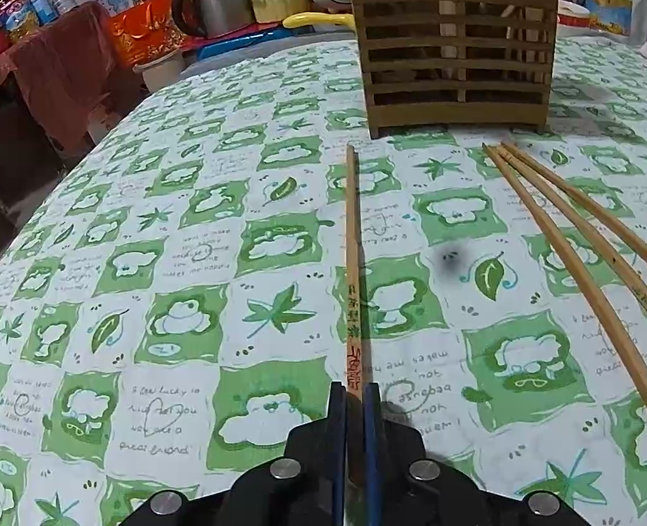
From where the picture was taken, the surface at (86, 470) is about twelve centimetres away.
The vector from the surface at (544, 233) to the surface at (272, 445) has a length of sixteen centimetres.
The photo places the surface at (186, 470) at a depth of twelve centimetres.
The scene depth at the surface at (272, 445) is twelve centimetres.
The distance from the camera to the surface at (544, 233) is seventeen centimetres.
